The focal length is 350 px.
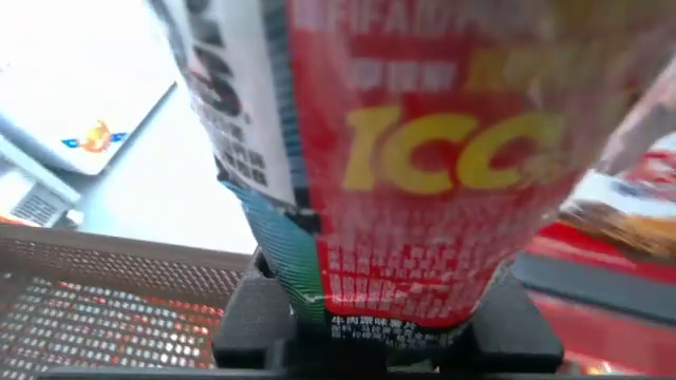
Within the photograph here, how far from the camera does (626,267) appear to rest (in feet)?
0.760

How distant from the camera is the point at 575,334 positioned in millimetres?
234

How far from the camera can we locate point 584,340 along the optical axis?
234 millimetres

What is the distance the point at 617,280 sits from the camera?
233mm

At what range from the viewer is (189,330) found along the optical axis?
1.286 feet

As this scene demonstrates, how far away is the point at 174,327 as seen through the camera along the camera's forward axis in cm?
39.6

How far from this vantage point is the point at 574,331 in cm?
23.3

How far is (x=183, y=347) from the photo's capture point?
0.383 meters

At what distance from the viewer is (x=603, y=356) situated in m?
0.238

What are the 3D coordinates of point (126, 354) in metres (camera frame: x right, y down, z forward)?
(-0.239, 0.181, 0.387)
